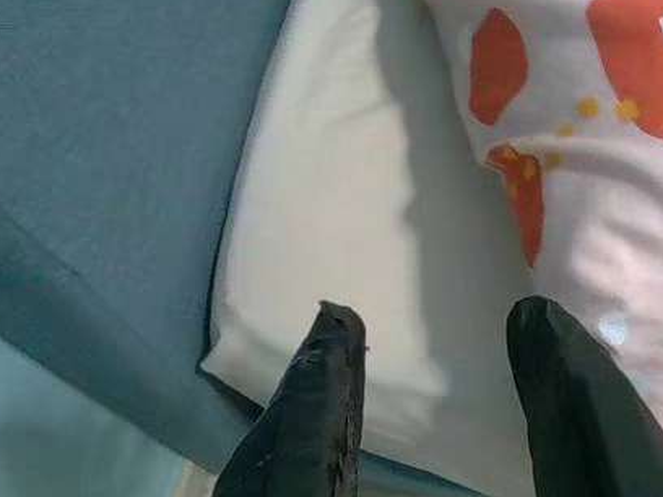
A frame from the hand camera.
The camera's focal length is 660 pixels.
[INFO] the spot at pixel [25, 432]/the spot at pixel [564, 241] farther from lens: spot at pixel [25, 432]
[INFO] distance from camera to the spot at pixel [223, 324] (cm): 40.1
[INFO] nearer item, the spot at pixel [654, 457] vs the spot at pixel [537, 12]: spot at pixel [654, 457]
